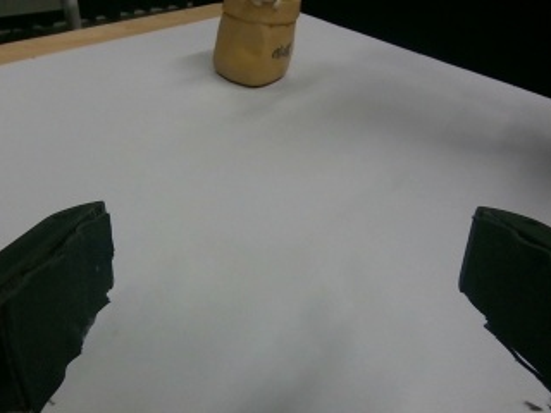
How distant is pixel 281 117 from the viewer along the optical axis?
1.086ft

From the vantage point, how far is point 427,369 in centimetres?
17.7

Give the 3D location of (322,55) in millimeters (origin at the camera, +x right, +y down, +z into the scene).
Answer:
(58, -187, 467)

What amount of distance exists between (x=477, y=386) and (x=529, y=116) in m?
0.362

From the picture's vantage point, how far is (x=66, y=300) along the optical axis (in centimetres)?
6.8

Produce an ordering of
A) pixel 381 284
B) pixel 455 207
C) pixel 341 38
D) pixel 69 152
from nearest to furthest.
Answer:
1. pixel 381 284
2. pixel 69 152
3. pixel 455 207
4. pixel 341 38

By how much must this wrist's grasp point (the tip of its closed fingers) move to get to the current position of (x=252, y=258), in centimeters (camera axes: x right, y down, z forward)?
(-1.6, 2.3, 9.3)

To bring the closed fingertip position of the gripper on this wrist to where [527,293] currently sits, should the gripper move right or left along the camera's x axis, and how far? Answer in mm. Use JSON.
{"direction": "right", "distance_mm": 47}

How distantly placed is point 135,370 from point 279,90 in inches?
11.60

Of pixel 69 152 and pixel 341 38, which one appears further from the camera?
pixel 341 38

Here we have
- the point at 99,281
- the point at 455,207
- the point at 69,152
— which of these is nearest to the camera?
the point at 99,281

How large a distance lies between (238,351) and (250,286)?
36mm

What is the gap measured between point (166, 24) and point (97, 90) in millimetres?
265

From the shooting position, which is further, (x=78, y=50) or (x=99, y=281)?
(x=78, y=50)

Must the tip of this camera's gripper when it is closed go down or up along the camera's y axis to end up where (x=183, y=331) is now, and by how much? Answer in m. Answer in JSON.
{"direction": "down", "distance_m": 0.050}

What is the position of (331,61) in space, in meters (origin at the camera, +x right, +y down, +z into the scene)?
(0.067, -0.177, 0.458)

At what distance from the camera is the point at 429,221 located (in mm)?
260

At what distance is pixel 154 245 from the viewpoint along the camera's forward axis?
0.656ft

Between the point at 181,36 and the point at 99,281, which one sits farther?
the point at 181,36

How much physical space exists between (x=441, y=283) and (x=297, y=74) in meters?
0.276

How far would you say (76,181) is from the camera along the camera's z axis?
0.741ft

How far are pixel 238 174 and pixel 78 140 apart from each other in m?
0.118

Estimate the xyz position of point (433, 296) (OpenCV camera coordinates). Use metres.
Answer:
(0.086, 0.050, 0.211)

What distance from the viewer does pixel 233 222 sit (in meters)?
0.225

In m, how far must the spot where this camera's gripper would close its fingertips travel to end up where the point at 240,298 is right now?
0.086

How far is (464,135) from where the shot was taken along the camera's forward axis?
368 mm

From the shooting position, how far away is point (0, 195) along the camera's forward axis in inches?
8.11
